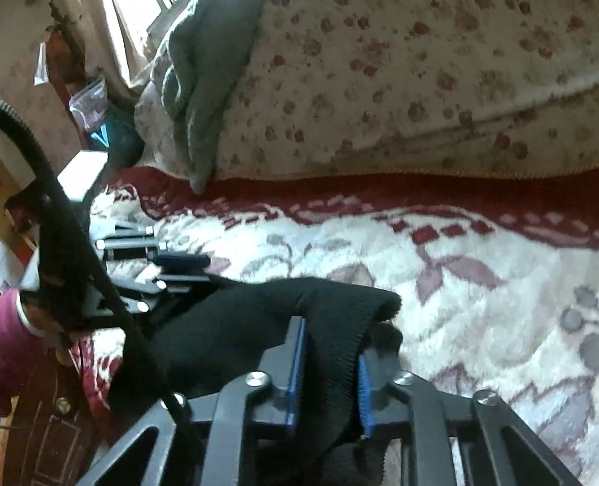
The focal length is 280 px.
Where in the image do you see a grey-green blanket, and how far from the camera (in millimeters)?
[213, 58], 490 millimeters

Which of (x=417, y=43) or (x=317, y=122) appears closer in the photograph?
(x=417, y=43)

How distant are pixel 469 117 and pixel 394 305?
288 mm

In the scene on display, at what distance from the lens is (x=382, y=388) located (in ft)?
0.238

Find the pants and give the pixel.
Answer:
[275, 319]

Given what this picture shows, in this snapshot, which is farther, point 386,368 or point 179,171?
point 179,171

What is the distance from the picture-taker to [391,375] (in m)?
0.079

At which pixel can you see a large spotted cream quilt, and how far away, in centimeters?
(433, 54), 28.4 centimeters

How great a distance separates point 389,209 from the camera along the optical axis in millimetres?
300

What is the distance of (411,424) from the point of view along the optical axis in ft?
0.183

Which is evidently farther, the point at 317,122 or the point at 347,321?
the point at 317,122

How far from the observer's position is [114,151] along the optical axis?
0.983 m

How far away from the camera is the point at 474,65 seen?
0.252m

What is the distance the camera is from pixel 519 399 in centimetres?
10.2

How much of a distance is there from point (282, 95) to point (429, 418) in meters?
0.508

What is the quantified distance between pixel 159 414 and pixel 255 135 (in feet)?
1.688

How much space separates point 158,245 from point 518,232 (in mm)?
343

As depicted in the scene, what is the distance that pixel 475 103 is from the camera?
26.2cm

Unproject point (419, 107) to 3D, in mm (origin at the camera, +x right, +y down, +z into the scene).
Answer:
(155, -183, 312)

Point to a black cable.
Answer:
(65, 216)

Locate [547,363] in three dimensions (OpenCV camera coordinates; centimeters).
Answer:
(15.3, 7.4, 10.7)
